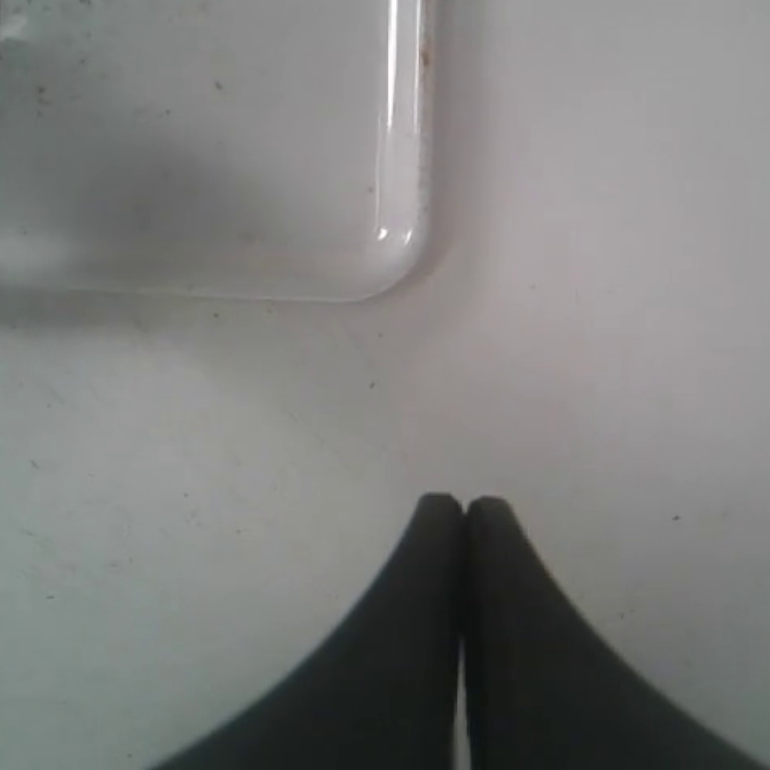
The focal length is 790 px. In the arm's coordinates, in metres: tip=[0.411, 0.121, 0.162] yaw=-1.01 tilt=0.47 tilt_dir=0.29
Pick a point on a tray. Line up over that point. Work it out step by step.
Tray: at (215, 148)
Spot straight below the gripper: (390, 482)
Error right in the image ≈ -0.064 m
Error up in the image ≈ 0.115 m
Image right, in the arm's axes = (cos(yaw), sin(yaw)) = (cos(-1.01), sin(-1.01)) = (0.532, -0.847)
Image up, in the arm's axes = (-sin(yaw), cos(yaw)) = (0.847, 0.532)
Move = error right * image right + error up * image up = -0.064 * (0.532, -0.847) + 0.115 * (0.847, 0.532) = (0.063, 0.115) m
Goal = tip + move = (0.411, 0.121) + (0.063, 0.115) = (0.474, 0.236) m
Length of the move = sqrt(0.063^2 + 0.115^2) = 0.131 m
Already lined up (within 0.02 m)? 0.131 >= 0.02, so no
